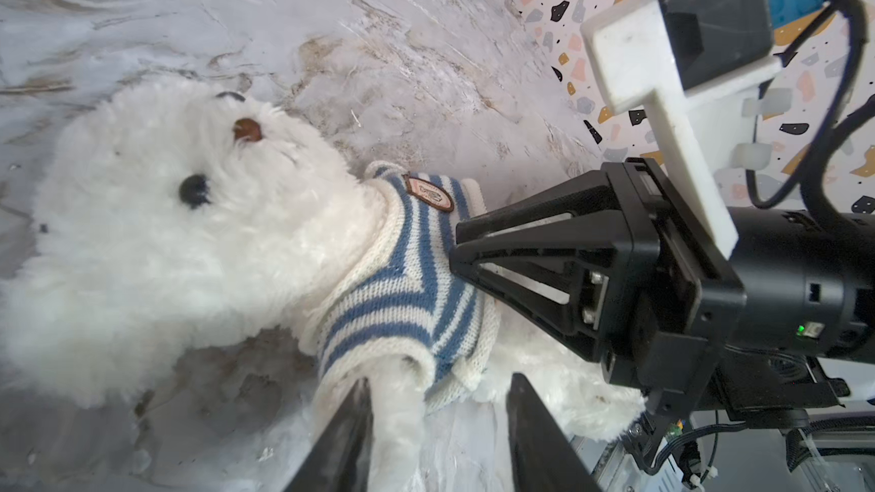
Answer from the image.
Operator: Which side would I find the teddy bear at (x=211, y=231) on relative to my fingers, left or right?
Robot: left
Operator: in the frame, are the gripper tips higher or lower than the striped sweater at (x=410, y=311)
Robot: Lower
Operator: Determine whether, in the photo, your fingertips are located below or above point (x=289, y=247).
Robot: Below
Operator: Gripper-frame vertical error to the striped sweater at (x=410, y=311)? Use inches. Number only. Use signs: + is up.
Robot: -0.9
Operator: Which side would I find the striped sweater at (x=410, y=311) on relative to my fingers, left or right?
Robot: left
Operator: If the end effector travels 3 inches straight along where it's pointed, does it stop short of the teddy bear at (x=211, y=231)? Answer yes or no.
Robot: No
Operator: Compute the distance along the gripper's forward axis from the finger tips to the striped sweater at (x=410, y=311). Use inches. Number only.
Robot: 2.3
